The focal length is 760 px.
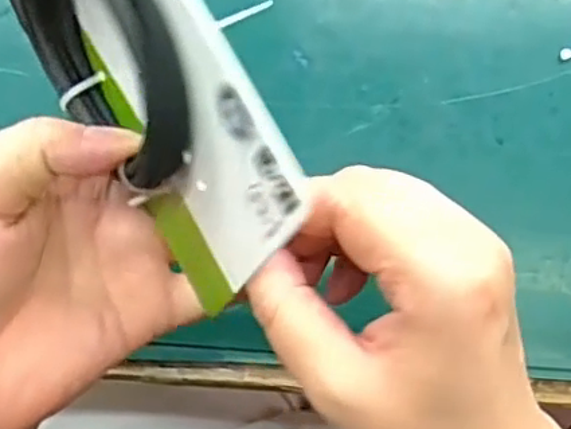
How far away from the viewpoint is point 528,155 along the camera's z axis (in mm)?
350

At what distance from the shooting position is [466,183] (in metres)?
0.35

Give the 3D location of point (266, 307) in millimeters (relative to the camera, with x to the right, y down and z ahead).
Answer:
(-5, 27, 224)

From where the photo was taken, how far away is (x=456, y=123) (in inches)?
13.92

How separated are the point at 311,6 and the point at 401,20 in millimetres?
43

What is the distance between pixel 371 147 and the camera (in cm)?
35.0

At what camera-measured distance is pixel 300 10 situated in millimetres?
366

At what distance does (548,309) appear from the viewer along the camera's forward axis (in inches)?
13.07

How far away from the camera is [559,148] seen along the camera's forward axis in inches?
13.77

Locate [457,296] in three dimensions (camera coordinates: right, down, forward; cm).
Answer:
(4.6, 2.2, 20.0)

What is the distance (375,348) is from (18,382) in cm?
11.4

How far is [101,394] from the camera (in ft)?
1.83

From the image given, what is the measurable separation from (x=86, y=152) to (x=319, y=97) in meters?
0.14

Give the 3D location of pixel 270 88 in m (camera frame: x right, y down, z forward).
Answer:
(-0.005, -0.057, 0.356)

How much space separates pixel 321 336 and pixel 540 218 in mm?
168

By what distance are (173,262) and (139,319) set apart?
0.075ft

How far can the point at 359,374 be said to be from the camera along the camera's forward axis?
21.4 cm
